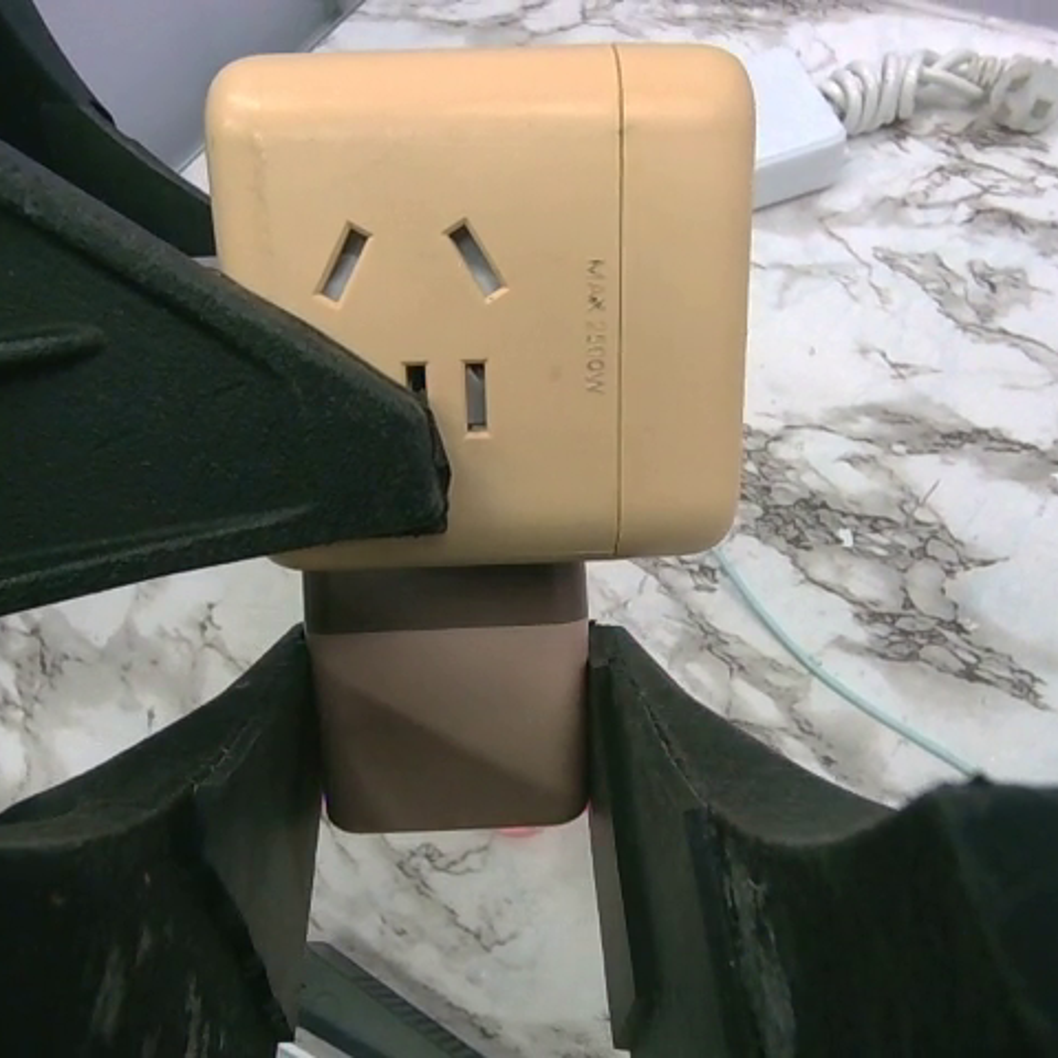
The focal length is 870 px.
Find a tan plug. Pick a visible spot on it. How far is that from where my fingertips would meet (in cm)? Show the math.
Where the fingertips would meet: pixel (473, 648), depth: about 14.9 cm
Tan plug: pixel (512, 225), depth: about 8.8 cm
Forward = object depth - fingertip depth = 8.8 - 14.9 = -6.1 cm
Right of the fingertips: about 0.6 cm
Down from the fingertips: about -5.1 cm
Straight-line distance = sqrt(forward^2 + right^2 + down^2) = sqrt((-6.1)^2 + 0.6^2 + (-5.1)^2) = 8.0 cm
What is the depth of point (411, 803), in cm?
12.5
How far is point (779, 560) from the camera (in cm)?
34.8
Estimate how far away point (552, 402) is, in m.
0.093
